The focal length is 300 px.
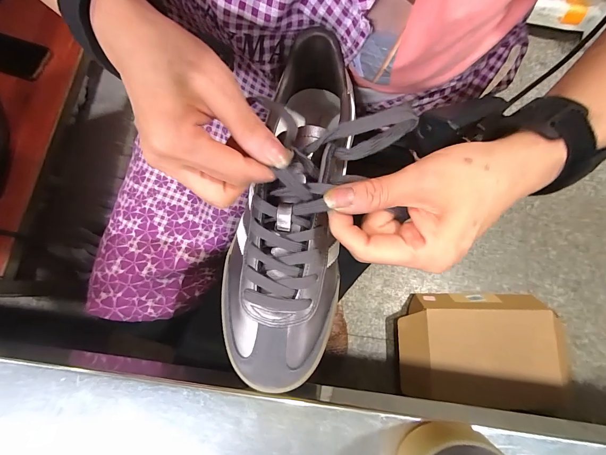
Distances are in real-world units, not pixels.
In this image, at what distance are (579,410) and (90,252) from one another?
4.770 feet

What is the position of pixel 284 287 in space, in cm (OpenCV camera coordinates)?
(-1.3, 4.1, 20.5)

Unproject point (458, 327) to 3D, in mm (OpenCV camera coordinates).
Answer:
(439, 283, 843)

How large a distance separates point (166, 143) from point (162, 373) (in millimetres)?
338

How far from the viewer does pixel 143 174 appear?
14.73 inches

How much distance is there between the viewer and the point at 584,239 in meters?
0.935

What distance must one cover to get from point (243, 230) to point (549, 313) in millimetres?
989

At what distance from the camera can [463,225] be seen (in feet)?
0.518

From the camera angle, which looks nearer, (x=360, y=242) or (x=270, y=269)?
(x=360, y=242)

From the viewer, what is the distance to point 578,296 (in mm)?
950

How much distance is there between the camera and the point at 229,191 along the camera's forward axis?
0.183 meters

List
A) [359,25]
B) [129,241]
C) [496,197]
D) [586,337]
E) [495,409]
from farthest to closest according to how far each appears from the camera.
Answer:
[586,337] > [495,409] > [129,241] > [359,25] > [496,197]

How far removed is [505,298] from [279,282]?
0.965 m

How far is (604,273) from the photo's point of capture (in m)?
0.966

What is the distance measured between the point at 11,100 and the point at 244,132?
2.332 feet

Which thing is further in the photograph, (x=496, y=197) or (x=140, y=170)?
(x=140, y=170)

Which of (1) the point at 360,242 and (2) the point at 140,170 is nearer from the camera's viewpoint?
(1) the point at 360,242

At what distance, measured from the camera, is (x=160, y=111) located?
0.501 feet

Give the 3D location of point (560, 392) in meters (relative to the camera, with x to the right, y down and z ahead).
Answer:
(0.741, 0.474, 0.860)

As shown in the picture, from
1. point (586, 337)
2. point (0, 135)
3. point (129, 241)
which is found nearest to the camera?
point (129, 241)

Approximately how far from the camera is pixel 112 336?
0.941 meters

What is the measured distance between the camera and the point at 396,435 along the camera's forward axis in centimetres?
22.2

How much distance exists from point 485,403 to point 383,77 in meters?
0.915
